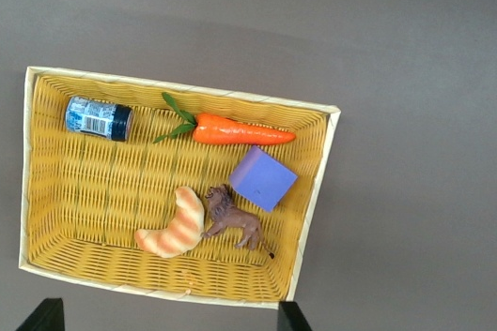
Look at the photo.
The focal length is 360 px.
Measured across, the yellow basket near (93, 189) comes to 38 cm.
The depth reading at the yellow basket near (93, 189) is 53 cm.
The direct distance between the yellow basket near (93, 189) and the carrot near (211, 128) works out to 20 cm.
